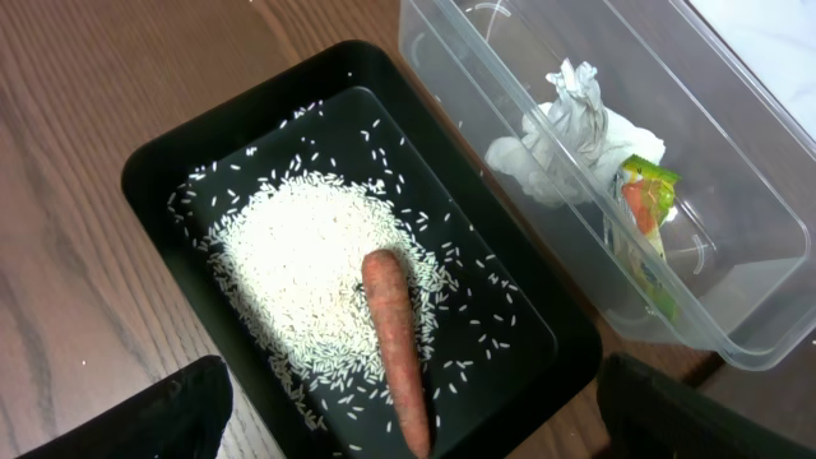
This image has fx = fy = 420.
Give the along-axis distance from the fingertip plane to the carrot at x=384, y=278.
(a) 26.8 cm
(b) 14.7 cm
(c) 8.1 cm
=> (b)
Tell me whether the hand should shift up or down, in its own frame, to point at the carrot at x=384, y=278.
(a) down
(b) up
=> (a)
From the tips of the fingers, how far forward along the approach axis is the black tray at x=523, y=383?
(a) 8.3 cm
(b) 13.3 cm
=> (b)
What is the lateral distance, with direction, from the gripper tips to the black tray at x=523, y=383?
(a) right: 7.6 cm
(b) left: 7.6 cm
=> (a)
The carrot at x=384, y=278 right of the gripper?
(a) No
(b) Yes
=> (a)
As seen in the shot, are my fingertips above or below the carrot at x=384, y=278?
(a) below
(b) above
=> (a)
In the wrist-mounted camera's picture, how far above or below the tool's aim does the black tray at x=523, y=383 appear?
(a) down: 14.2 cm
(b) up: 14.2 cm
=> (a)
